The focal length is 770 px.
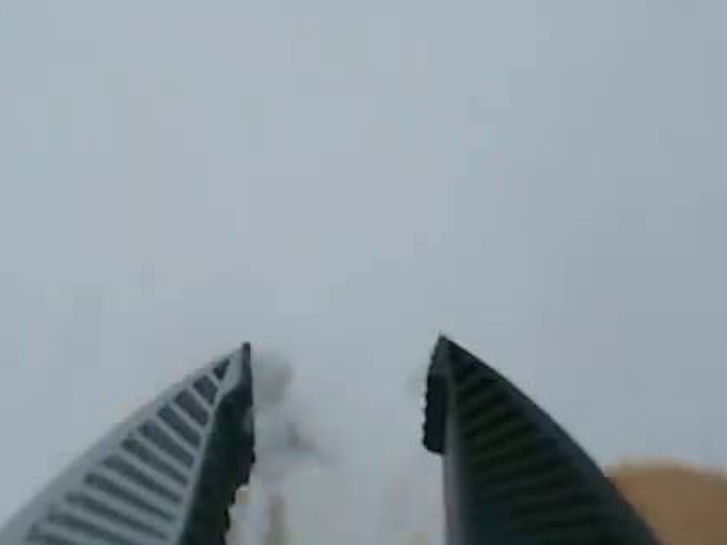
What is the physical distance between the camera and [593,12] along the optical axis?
276 mm

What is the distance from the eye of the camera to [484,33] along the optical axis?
26.9cm

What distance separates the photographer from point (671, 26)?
0.926 feet

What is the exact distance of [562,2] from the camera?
27.3cm

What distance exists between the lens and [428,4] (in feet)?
0.865

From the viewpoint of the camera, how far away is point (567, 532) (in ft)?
0.290

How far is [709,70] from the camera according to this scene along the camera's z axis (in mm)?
287
